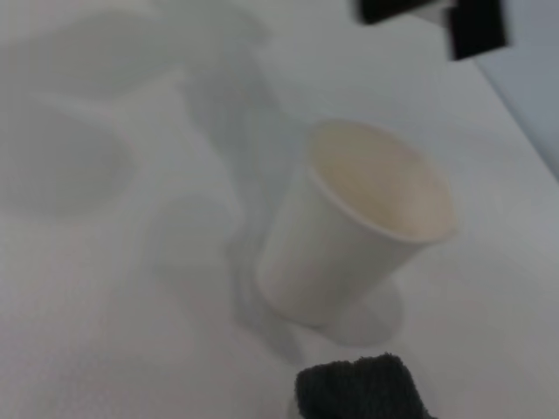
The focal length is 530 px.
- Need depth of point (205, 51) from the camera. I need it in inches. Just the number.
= 14.6
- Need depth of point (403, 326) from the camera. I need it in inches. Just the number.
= 10.9
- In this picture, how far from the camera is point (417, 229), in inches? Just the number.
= 8.8
